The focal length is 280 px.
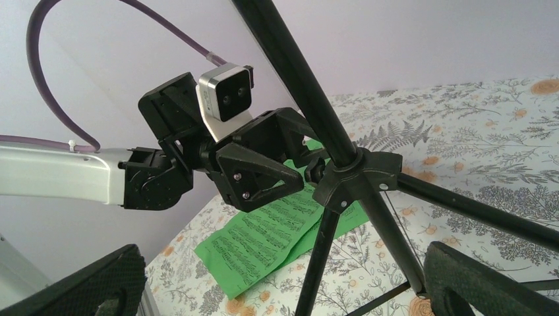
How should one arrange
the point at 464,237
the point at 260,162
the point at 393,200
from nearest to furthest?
the point at 260,162 → the point at 464,237 → the point at 393,200

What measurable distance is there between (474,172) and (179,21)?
2.448 feet

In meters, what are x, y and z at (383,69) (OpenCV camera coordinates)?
(0.245, -0.216, 0.668)

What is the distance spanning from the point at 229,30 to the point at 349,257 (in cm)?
70.3

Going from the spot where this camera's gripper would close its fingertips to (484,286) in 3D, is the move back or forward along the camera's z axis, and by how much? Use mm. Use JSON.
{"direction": "back", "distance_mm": 29}

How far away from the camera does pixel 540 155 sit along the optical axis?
1.196 ft

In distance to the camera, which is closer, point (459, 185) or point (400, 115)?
point (459, 185)

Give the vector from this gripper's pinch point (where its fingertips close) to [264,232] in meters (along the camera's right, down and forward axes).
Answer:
(-0.035, 0.107, 0.458)

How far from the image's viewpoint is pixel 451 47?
52.8 centimetres

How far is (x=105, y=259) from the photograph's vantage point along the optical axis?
0.265ft

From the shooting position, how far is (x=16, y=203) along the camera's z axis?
60.5 cm

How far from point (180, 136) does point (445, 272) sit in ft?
0.968

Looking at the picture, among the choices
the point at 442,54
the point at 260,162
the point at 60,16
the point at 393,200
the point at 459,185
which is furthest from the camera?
the point at 60,16

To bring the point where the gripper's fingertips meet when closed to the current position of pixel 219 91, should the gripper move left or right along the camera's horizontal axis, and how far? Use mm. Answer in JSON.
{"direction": "left", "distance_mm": 55}

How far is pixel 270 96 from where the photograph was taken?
3.024 feet

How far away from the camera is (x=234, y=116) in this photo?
0.886 ft

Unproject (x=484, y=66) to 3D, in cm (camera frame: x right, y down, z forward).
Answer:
(37.3, -17.2, 51.3)

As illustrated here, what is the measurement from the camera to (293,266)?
45.4cm

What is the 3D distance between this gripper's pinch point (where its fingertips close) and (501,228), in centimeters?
16.4

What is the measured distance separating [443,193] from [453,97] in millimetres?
449

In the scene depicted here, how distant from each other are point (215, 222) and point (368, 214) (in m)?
0.525

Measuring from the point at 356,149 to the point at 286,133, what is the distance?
0.103 metres

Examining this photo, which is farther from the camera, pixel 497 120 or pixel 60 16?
pixel 60 16

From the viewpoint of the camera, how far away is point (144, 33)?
696 mm

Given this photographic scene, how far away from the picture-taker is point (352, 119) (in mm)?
694

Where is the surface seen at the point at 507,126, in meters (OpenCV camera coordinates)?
(0.345, -0.053, 0.426)
